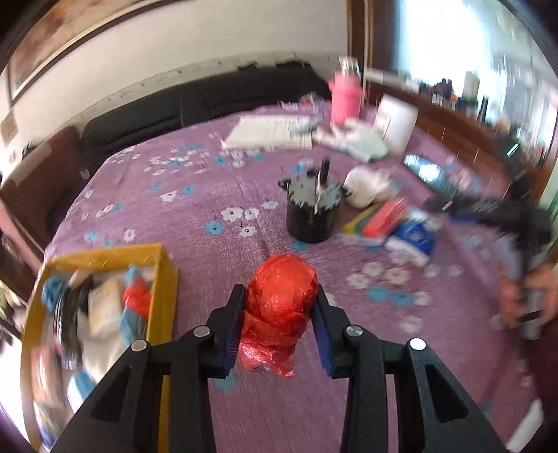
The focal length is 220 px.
> Which of these is closer to the viewer: the crumpled red plastic bag at (280, 303) or the yellow box at (163, 278)? Tell me briefly.
Closer: the crumpled red plastic bag
> Need to know the nearer one: the toothed disc at (303, 190) or pixel (223, 353). Tell me briefly.
Pixel (223, 353) is the nearer one.
> Which one is closer to the lens, the purple flowered tablecloth at (209, 194) or pixel (209, 262), in this image? Tell me briefly.
Pixel (209, 262) is in front.
> For pixel (255, 144) and pixel (345, 307), which is farther from the camera? Tell me briefly.
Pixel (255, 144), by depth.
> Looking at this photo, what's the depth of pixel (197, 116)? No need to be exact. Tell me briefly.
Roughly 116 cm from the viewpoint.
> What's the distance to pixel (271, 208) from the camera position? No need to be exact. Tell me briefly.
It's roughly 28 cm from the lens.
> How far is pixel (119, 300) from where the picture was taken? No need to be exact. Tell me briefly.
Approximately 16 cm.
